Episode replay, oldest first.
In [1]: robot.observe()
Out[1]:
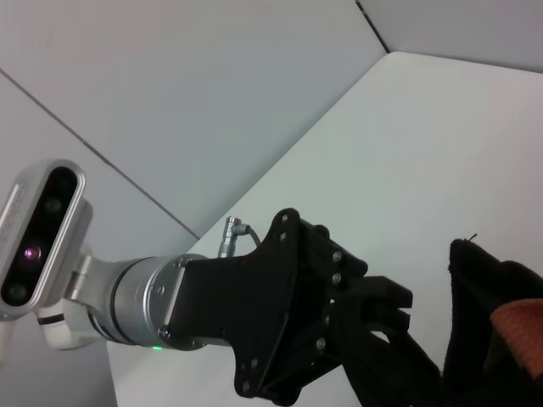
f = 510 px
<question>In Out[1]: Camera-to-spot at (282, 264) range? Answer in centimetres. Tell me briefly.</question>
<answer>About 23.8 cm.</answer>
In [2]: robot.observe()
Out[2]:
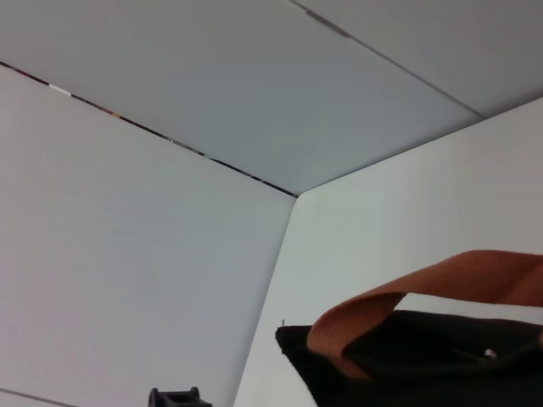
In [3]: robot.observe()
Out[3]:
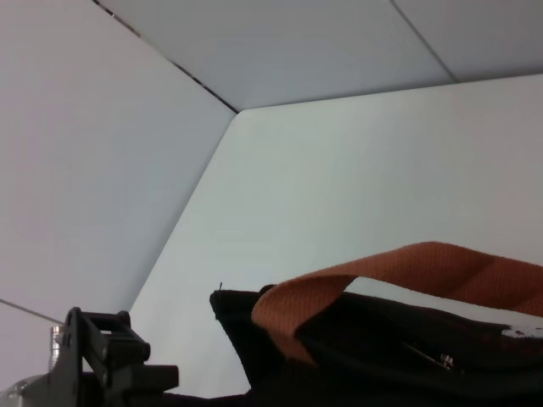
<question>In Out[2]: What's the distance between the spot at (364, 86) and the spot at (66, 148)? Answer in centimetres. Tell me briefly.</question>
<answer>It comes to 45.5 cm.</answer>
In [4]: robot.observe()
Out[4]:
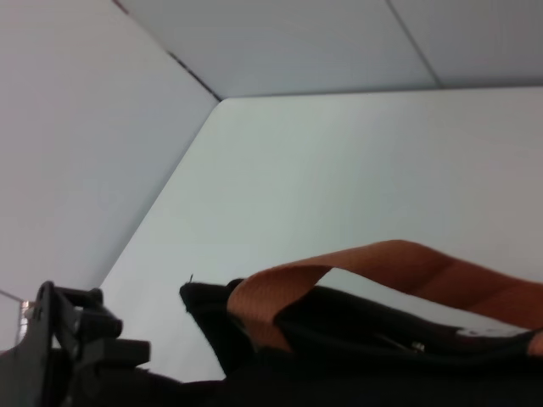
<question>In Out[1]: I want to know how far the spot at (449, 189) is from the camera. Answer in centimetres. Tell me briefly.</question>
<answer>About 50.9 cm from the camera.</answer>
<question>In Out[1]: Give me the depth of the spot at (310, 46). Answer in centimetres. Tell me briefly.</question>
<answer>I'd estimate 74.5 cm.</answer>
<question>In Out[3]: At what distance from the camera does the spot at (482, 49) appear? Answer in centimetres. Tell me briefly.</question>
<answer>Depth: 44.3 cm.</answer>
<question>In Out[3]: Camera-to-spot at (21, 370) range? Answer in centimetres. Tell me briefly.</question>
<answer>70.3 cm or so.</answer>
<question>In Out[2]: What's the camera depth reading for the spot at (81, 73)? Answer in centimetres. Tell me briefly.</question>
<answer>69.4 cm.</answer>
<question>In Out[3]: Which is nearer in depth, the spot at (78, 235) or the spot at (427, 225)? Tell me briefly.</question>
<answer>Closer: the spot at (427, 225)</answer>
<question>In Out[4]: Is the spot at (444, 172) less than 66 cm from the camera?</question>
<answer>yes</answer>
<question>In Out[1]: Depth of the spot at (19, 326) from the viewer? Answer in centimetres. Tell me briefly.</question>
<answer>That's 75.1 cm.</answer>
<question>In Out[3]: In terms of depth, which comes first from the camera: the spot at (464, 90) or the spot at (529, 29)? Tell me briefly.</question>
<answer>The spot at (529, 29), I think.</answer>
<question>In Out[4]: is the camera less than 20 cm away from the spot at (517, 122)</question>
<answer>no</answer>
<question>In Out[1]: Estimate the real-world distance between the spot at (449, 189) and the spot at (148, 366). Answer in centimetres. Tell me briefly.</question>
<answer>Roughly 41.2 cm in a straight line.</answer>
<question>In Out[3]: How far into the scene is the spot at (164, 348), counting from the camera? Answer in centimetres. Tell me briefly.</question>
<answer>Somewhere near 64.2 cm.</answer>
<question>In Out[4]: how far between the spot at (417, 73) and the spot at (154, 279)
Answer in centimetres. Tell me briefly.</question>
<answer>~40.5 cm</answer>
